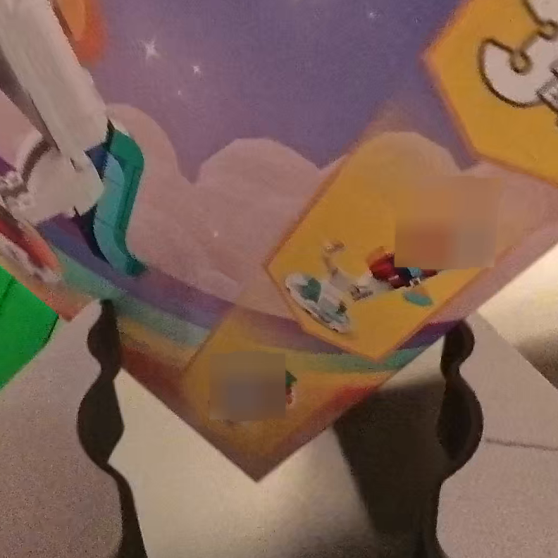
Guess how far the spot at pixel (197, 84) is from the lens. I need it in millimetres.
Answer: 108 mm
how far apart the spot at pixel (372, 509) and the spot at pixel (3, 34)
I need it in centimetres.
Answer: 14.5 cm
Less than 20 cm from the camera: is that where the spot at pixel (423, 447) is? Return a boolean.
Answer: true
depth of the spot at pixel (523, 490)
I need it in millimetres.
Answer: 77 mm
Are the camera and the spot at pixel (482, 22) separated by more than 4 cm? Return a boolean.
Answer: true
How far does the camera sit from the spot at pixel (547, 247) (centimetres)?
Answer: 9.7 cm
